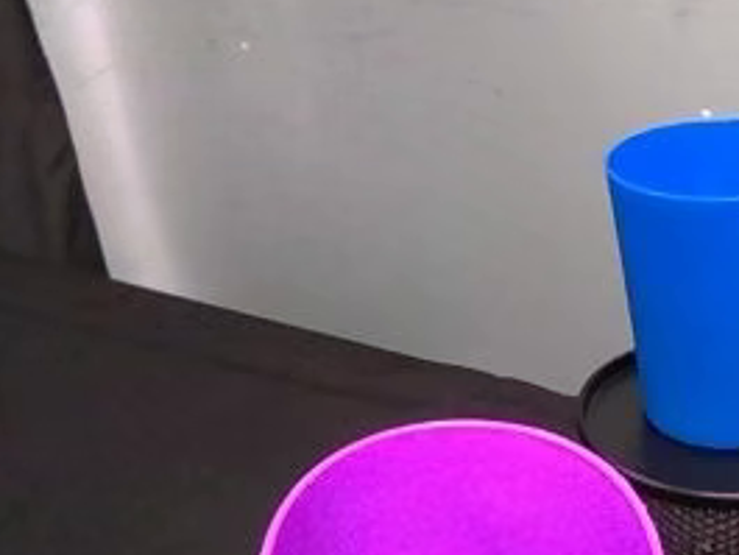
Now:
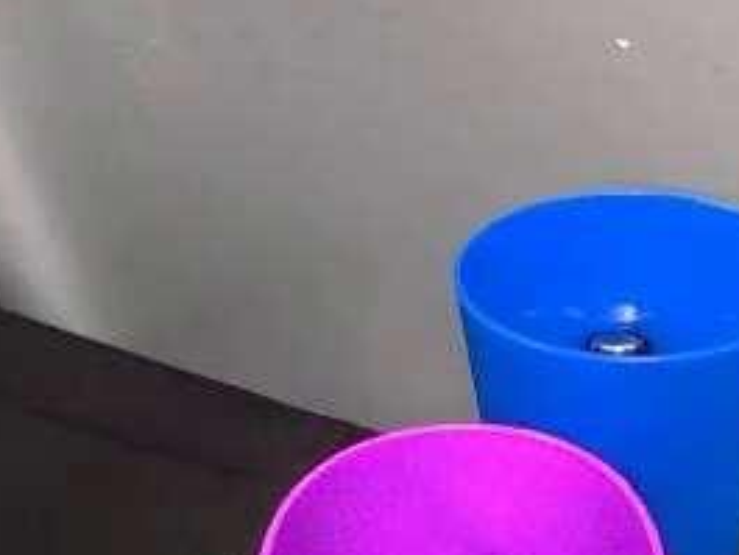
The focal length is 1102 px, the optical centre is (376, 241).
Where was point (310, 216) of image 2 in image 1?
[423, 274]
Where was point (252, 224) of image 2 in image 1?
[369, 283]
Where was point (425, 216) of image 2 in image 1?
[527, 271]
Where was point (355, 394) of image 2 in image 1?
hidden
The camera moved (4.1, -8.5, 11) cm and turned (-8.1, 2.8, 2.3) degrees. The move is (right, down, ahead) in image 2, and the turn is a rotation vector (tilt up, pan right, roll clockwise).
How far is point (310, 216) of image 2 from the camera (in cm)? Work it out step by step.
In image 1: (423, 274)
Lens distortion: small
With the camera's turn undone = (423, 274) rotated by (8.1, -2.8, -2.3) degrees = (367, 117)
Shift in y = 117 - 216 = -99 px
Pixels from centre = 117 - 241 = -124 px
Depth = (focal length * move down - pixels from centre * move ahead) / shift = (1102 * (-8.5) - (-124) * 11) / (-99) = (-9367 - (-1364)) / (-99) = -8003 / (-99) = 80.8 cm
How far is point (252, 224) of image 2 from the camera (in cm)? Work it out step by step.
In image 1: (369, 283)
Lens distortion: small
With the camera's turn undone = (369, 283) rotated by (8.1, -2.8, -2.3) degrees = (313, 128)
Shift in y = 128 - 224 = -96 px
Pixels from centre = 128 - 241 = -113 px
Depth = (focal length * move down - pixels from centre * move ahead) / shift = (1102 * (-8.5) - (-113) * 11) / (-96) = (-9367 - (-1243)) / (-96) = -8124 / (-96) = 84.6 cm
